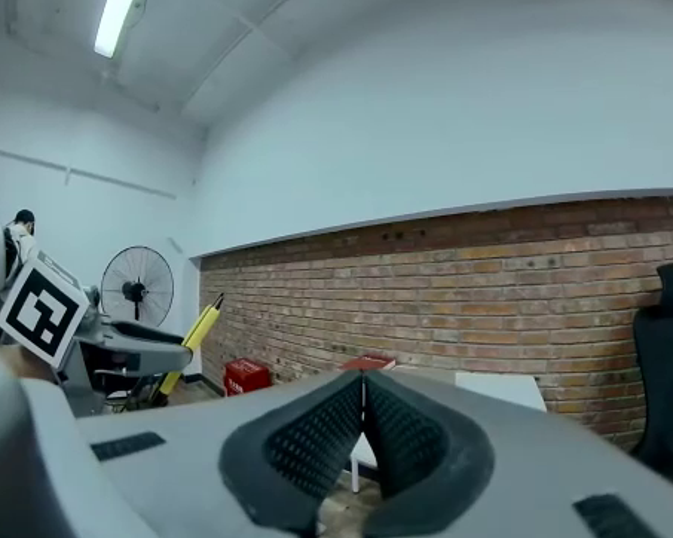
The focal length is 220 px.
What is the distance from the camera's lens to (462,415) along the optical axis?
0.07 metres

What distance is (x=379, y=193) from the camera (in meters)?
0.92

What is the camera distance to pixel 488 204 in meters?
0.67

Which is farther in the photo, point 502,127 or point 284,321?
point 284,321

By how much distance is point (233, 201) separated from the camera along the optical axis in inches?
66.94

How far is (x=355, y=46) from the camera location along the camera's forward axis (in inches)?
41.60

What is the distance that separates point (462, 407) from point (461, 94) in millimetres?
1091

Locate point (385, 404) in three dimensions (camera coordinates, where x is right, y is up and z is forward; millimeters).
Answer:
(21, -62, 93)

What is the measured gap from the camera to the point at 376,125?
932 mm

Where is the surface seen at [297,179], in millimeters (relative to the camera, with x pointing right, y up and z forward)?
(-232, 515, 1242)

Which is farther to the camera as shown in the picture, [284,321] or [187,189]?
[187,189]

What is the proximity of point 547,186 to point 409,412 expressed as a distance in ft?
2.84

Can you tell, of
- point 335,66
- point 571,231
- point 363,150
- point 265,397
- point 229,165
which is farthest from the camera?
point 229,165

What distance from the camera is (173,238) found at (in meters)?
2.26

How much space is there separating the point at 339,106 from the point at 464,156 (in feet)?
2.60

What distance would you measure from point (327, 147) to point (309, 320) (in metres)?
0.97

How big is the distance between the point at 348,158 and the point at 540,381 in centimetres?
128.5

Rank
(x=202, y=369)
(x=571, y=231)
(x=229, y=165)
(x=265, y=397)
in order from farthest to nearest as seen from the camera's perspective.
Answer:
(x=202, y=369)
(x=229, y=165)
(x=571, y=231)
(x=265, y=397)

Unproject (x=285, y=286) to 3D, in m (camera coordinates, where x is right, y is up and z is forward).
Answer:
(-0.327, -0.112, 1.461)

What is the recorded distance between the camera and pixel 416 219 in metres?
0.96

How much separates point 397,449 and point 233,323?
6.609 feet

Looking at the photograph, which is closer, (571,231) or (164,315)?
(571,231)

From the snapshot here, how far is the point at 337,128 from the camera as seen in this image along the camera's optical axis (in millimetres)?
1080
